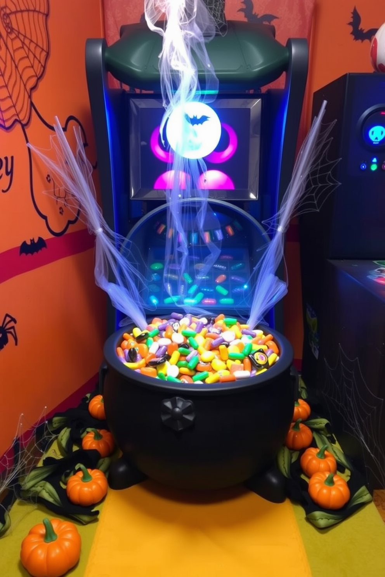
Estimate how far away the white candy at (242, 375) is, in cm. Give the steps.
Edge pixels: (233, 375), (250, 373)
Actual span ~ 4.4 cm
Apparent span = sqrt((250 - 233)**2 + (375 - 373)**2) = 17 px
Focal length ~ 450 px
Depth = focal length * actual span / apparent span = 450 * 4.4 / 17 = 116.5 cm
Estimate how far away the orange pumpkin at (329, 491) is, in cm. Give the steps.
Edge pixels: (308, 491), (350, 491)
Actual span ~ 10.8 cm
Apparent span = 350 - 308 = 42 px
Depth = focal length * actual span / apparent span = 450 * 10.8 / 42 = 115.7 cm
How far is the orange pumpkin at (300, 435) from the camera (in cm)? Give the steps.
Edge pixels: (299, 420), (299, 450)
Actual span ~ 9.3 cm
Apparent span = 450 - 420 = 30 px
Depth = focal length * actual span / apparent span = 450 * 9.3 / 30 = 139.5 cm
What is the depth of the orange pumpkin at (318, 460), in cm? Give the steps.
Edge pixels: (300, 461), (336, 461)
Actual span ~ 10.3 cm
Apparent span = 336 - 300 = 36 px
Depth = focal length * actual span / apparent span = 450 * 10.3 / 36 = 128.8 cm
